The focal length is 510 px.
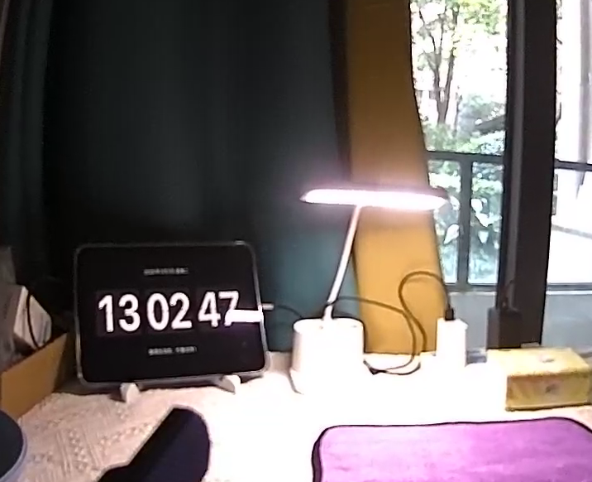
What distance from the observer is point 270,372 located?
0.684m

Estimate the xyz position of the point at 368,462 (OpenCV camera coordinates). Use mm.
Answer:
(61, 207, 440)

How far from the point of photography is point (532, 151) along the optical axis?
2.508 ft

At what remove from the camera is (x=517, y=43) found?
2.501 feet

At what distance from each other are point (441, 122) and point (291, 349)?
6.547 feet

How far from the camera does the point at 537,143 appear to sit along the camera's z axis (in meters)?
0.762

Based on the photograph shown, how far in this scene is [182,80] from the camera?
26.50 inches

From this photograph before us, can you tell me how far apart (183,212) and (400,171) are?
30.3 cm

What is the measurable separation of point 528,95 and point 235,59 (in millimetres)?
474

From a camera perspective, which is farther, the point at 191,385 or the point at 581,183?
the point at 581,183

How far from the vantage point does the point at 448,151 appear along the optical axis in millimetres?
2428

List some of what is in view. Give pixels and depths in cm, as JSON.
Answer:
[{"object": "yellow tissue pack", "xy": [546, 379], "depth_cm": 52.5}, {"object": "clock tablet", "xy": [170, 313], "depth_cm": 64.2}, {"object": "lit desk lamp", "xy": [327, 354], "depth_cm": 64.7}]

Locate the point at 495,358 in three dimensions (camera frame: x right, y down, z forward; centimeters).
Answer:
(24.3, 14.5, 57.9)

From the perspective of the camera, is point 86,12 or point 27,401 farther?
point 86,12

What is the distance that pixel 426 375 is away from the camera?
66.0cm

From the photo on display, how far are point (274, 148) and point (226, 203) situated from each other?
0.344 ft

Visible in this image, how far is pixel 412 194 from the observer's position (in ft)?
1.699
